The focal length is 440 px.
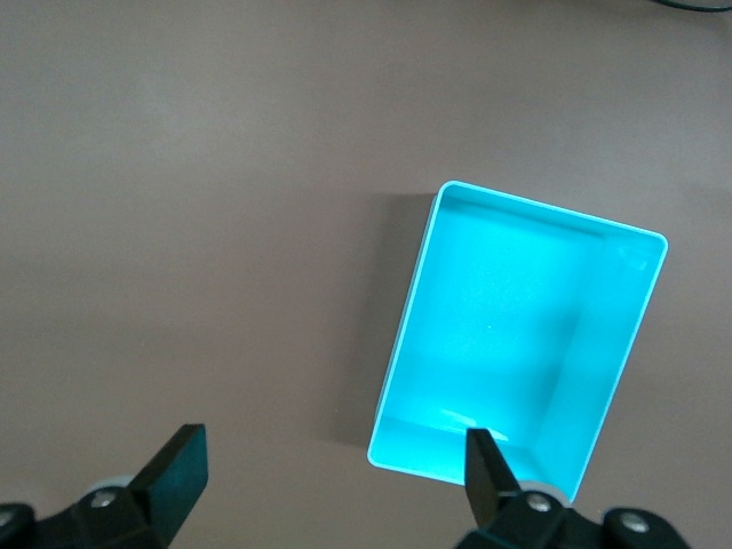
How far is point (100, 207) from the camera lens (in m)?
0.544

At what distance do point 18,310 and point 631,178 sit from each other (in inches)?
31.07

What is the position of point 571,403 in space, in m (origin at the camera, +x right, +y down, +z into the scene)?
(0.246, 0.154, 0.534)

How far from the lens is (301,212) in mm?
543

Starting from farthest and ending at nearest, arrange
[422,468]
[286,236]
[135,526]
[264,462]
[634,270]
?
[264,462], [286,236], [422,468], [634,270], [135,526]

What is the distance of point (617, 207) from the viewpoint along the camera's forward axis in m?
0.539

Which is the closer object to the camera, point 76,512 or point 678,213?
point 76,512

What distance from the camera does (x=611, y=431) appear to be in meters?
0.589

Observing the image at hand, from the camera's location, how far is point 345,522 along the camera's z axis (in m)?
0.615

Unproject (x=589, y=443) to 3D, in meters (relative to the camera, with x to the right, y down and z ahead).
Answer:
(0.243, 0.184, 0.483)

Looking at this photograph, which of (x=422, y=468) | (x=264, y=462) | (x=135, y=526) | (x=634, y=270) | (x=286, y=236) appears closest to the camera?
(x=135, y=526)

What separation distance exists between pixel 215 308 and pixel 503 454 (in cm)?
42.1

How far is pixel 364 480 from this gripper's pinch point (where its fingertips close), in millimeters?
492

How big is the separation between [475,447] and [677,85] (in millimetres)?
576

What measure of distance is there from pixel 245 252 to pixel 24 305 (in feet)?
0.979

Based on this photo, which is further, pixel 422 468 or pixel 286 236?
pixel 286 236

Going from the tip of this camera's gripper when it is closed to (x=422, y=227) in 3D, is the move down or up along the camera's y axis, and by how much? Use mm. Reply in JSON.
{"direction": "up", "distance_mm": 120}

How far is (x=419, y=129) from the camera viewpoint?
525 mm

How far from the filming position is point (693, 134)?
0.524 metres

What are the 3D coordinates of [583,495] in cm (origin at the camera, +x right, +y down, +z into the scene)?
(29.7, 30.3, 60.5)

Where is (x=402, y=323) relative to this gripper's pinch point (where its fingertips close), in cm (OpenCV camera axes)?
(4.8, -0.8, 32.7)

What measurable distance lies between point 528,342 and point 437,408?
148mm

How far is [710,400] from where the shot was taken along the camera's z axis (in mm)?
581

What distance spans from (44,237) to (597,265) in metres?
0.692

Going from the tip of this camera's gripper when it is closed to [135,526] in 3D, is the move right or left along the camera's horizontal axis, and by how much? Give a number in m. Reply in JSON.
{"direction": "left", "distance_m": 0.041}

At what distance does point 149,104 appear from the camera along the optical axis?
523 millimetres

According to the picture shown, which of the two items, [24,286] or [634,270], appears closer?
[634,270]
